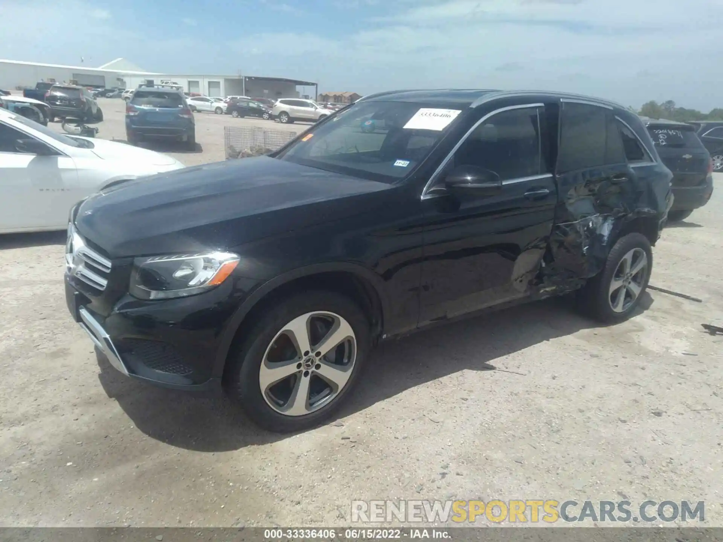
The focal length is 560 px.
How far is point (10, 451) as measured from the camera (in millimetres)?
2834

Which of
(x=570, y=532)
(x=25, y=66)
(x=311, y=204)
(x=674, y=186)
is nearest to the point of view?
(x=570, y=532)

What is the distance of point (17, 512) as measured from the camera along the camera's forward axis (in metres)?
2.46

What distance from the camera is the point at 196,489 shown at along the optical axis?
265cm

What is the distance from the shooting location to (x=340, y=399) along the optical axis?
10.6 ft

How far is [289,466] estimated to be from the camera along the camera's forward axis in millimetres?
2832

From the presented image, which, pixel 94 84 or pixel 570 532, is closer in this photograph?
pixel 570 532

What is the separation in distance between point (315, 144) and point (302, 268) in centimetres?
175

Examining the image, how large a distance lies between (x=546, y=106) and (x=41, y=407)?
12.7 ft

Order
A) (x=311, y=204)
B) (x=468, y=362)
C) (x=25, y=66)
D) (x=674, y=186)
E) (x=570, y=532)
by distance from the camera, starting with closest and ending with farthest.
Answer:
(x=570, y=532)
(x=311, y=204)
(x=468, y=362)
(x=674, y=186)
(x=25, y=66)

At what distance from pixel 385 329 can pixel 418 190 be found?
0.85 meters

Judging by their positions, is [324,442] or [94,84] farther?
[94,84]

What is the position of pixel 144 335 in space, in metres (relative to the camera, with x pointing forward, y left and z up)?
(2.65, 1.03, -0.31)

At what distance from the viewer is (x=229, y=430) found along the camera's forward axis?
310cm

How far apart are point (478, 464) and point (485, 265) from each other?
1314 millimetres

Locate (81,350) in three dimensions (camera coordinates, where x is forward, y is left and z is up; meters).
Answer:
(3.84, 1.92, -0.55)

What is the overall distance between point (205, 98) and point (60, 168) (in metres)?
46.5

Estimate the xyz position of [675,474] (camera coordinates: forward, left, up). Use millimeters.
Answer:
(2939, -1655, -1074)

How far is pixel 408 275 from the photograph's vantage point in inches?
129

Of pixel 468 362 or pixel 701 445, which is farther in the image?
pixel 468 362

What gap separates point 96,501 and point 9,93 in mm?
41846

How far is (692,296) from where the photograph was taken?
578 cm

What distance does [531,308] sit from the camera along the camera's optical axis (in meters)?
5.11
